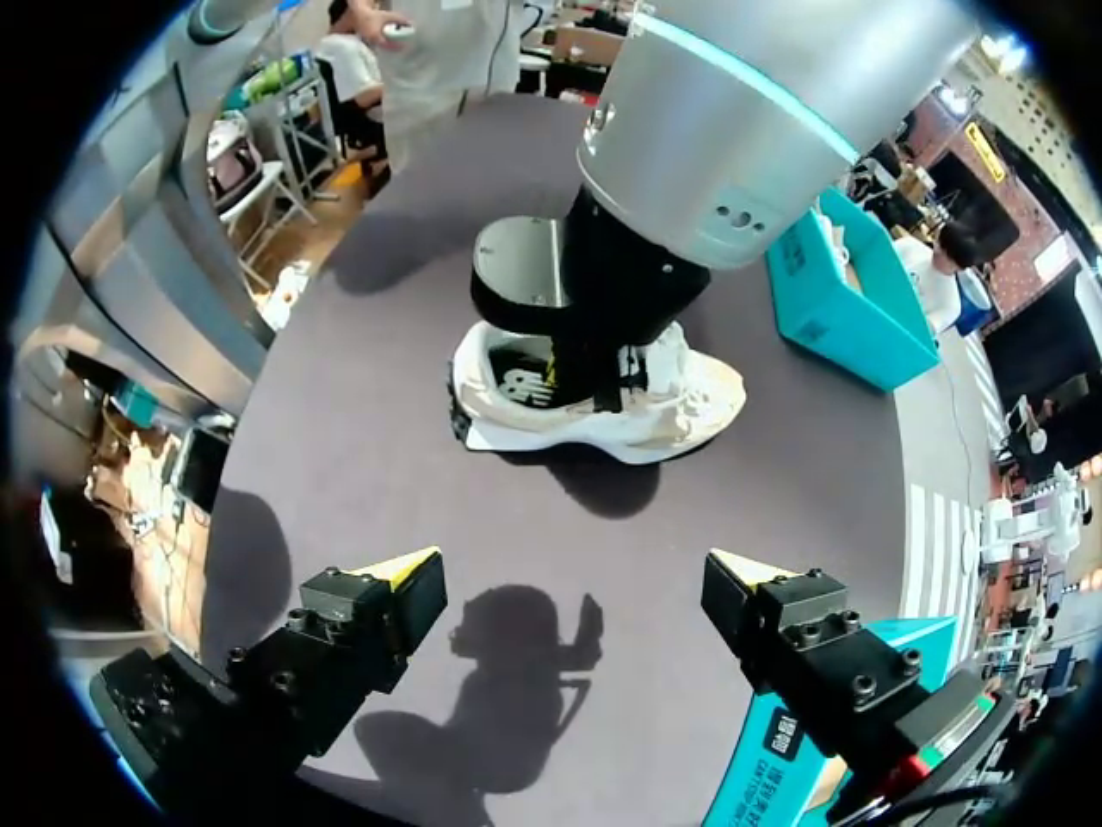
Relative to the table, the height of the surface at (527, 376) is 5 centimeters.
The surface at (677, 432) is 5 centimeters above the table.
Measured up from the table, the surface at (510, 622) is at 0 centimeters.
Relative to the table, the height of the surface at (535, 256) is 19 centimeters.
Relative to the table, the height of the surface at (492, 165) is 0 centimeters.
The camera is 33 centimeters above the table.
